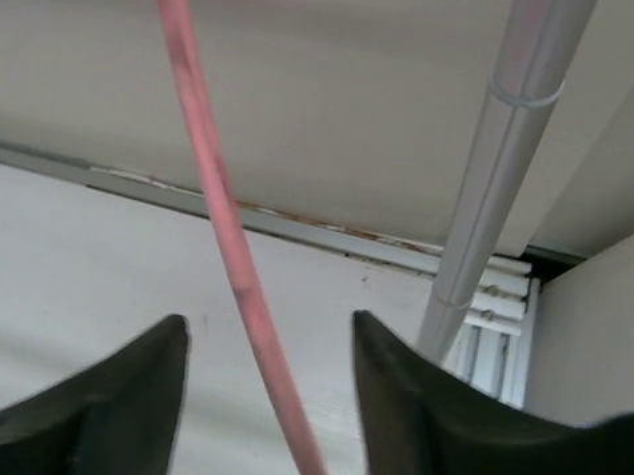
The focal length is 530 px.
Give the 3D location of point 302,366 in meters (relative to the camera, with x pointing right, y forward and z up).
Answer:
(-0.015, 0.533, -0.131)

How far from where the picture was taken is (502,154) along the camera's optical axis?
17.7cm

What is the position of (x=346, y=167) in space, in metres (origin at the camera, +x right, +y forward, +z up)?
(0.028, 0.526, 0.069)

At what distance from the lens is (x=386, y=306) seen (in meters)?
0.56

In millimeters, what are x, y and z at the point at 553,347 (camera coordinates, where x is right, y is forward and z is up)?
(236, 534, -111)

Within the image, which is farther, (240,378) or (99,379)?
(240,378)

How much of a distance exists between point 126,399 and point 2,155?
716mm

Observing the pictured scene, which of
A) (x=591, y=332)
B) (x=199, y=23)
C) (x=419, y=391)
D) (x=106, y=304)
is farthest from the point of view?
(x=106, y=304)

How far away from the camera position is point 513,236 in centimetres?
55.2

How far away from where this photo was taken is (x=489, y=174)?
0.613ft

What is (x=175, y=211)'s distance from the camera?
627 millimetres

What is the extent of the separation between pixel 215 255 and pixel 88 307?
0.15m

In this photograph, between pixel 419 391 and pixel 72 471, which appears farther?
pixel 419 391

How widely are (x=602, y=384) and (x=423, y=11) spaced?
0.33 meters

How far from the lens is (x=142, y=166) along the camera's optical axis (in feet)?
2.09

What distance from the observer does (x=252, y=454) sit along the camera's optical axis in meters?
0.49

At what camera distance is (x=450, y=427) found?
6.9 cm

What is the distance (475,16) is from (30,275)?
528 mm

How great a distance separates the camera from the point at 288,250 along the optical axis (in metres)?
0.60

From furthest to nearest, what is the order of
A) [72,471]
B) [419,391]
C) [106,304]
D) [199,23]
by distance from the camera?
[106,304] > [199,23] > [419,391] > [72,471]

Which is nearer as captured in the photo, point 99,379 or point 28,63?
point 99,379

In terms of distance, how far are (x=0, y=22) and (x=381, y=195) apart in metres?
0.40

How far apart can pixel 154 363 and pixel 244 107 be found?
417 millimetres
